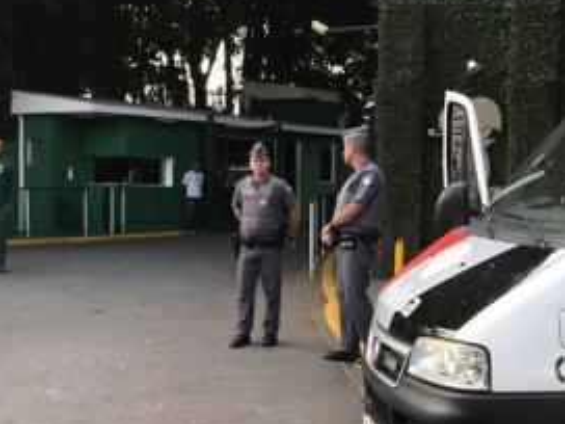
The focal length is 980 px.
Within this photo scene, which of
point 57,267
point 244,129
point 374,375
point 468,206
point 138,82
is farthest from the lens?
point 138,82

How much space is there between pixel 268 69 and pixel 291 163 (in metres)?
9.17

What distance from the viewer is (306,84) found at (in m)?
35.1

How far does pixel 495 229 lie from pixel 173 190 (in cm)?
1832

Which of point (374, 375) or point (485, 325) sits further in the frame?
point (374, 375)

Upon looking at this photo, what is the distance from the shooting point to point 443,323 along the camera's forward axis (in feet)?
13.1

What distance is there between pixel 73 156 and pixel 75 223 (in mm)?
1428

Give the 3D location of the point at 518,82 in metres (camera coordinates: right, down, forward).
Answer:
(2.89, -1.59, 11.91)

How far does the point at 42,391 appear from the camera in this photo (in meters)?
6.98

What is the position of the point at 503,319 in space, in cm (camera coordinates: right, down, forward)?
(86, 42, 378)

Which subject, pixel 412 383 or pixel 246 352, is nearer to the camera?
pixel 412 383

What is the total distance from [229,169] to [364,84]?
11750mm

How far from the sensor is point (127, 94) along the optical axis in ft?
94.8

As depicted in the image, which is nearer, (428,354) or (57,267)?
(428,354)

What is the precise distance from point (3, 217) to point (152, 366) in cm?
664

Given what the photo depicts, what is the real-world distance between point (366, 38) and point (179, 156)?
11418mm

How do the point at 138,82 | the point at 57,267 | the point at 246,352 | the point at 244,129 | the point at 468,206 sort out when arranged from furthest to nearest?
1. the point at 138,82
2. the point at 244,129
3. the point at 57,267
4. the point at 246,352
5. the point at 468,206

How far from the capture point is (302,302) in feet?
37.0

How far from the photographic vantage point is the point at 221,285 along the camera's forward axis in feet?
42.2

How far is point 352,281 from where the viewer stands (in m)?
7.52

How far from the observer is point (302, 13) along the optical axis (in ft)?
98.7

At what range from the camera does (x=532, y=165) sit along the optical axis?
16.6 ft

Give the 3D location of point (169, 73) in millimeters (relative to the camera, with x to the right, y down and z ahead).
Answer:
(-3687, -4503, 31954)
